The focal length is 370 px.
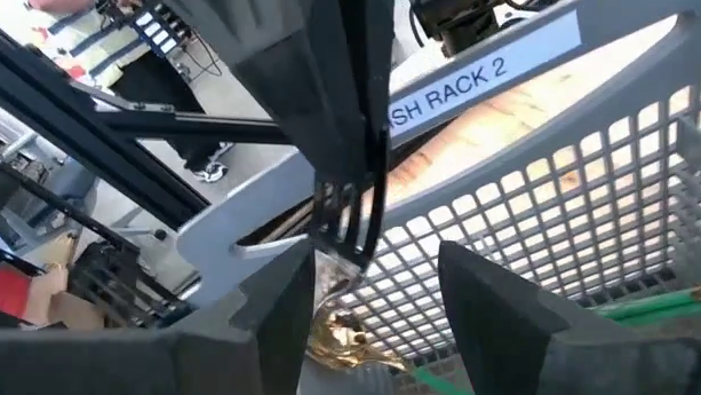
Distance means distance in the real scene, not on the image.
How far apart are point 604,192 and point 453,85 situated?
12.0 centimetres

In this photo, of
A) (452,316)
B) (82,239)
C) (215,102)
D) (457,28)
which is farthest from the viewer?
(215,102)

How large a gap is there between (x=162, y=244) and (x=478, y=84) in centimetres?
231.0

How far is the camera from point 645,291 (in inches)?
9.31

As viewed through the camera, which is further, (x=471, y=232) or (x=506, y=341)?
(x=471, y=232)

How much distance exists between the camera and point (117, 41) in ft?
5.37

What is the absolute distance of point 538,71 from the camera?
0.455 ft

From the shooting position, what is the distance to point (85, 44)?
5.274 feet

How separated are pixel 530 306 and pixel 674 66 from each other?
0.14 metres

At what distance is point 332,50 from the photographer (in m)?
0.08

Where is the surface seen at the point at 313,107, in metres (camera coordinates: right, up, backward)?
(-0.008, 0.021, -0.086)

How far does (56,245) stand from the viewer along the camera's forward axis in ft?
6.22

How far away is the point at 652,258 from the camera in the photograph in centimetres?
23.3

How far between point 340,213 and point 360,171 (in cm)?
1.4

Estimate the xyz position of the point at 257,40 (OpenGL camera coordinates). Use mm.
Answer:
(-20, 34, -80)

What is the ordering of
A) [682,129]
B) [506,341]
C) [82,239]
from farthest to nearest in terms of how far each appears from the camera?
[82,239] > [682,129] > [506,341]

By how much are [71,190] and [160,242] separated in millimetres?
525

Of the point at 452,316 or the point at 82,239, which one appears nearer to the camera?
the point at 452,316

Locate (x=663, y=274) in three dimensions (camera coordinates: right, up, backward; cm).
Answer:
(19.8, -4.8, -23.8)

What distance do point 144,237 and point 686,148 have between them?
2.49 metres

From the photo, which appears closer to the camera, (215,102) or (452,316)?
(452,316)

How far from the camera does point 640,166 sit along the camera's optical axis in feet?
0.60

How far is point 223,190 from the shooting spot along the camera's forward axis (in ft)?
7.16
